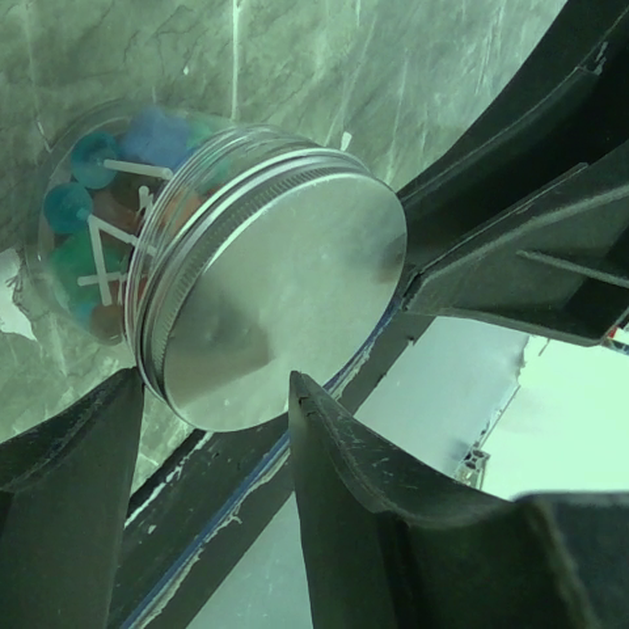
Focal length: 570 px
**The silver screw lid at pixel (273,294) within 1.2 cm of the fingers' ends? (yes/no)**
no

